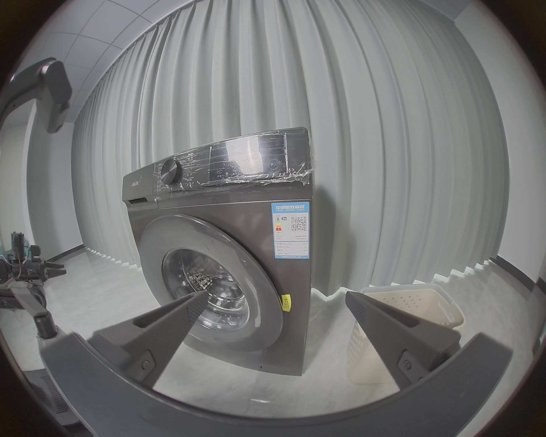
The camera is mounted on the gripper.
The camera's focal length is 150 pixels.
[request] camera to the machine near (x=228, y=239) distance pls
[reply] 28.6cm from the camera.
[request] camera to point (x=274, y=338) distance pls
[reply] 36.3cm from the camera.
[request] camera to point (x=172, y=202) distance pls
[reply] 31.3cm from the camera.
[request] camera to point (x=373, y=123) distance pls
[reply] 60.6cm from the camera.
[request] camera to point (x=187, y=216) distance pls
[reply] 30.0cm from the camera.
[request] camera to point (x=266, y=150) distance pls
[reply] 24.2cm from the camera.
